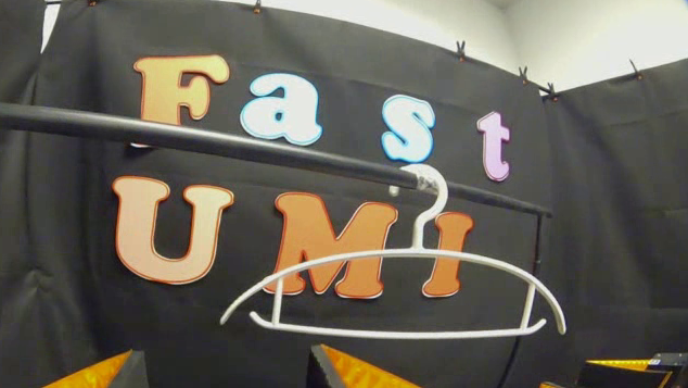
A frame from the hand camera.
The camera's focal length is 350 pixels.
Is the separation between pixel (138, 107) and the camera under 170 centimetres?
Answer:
Yes.
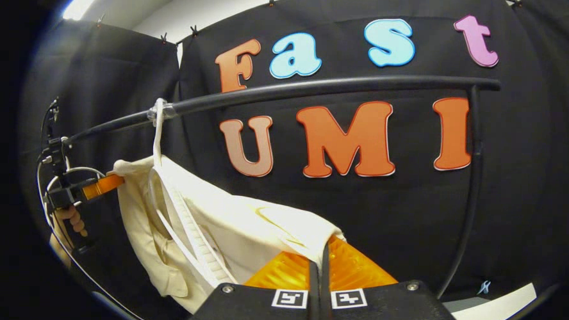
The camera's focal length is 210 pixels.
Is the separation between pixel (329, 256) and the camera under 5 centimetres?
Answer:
No.
